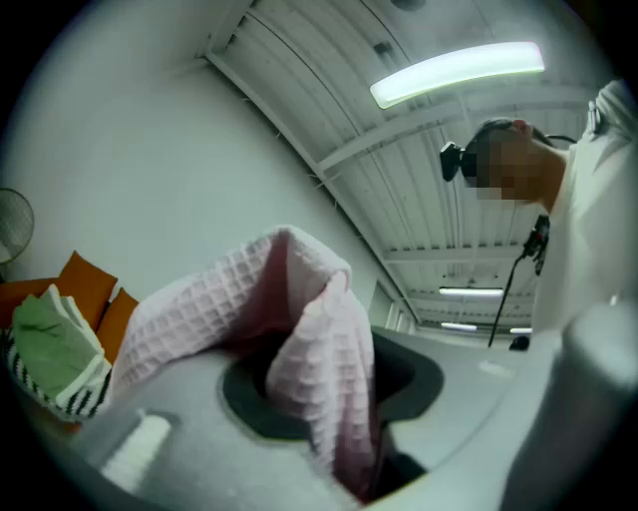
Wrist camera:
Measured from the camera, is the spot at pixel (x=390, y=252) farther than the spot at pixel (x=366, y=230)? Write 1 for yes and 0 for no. 1
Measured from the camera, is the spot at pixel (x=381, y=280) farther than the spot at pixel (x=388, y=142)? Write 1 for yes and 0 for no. 1
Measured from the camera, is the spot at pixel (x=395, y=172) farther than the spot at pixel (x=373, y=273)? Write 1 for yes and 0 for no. 0
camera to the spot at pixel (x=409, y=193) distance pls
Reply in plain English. It's about 1.56 m away.
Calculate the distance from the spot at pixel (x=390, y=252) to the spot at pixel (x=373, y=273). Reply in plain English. Looks like 0.51 m.
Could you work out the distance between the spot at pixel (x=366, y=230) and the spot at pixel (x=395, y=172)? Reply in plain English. Best guess: 0.93 m.
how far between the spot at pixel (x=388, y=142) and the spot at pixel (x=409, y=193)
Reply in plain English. 0.64 m or so.
